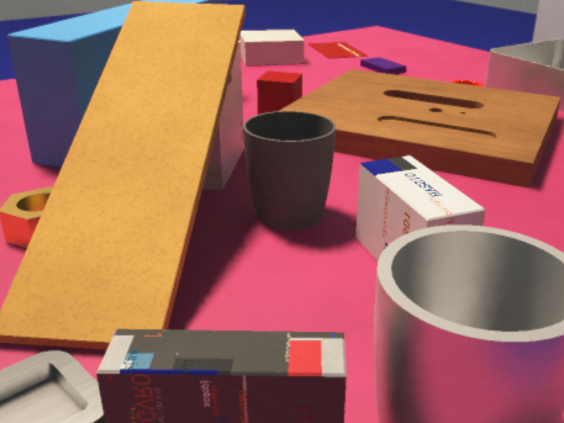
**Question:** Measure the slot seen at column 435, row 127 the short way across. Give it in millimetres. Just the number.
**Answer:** 22

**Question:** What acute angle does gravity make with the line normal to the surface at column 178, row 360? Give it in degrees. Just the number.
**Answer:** 0

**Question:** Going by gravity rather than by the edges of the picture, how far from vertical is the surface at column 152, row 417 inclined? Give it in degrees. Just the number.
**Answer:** 0

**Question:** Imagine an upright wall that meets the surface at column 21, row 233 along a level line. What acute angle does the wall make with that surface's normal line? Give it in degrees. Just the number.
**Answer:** 90

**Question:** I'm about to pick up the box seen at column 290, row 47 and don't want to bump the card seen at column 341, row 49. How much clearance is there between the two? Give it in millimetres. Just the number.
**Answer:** 33

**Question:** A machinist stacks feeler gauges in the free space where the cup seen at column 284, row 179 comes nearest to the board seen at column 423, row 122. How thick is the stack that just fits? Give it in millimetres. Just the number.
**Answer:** 90

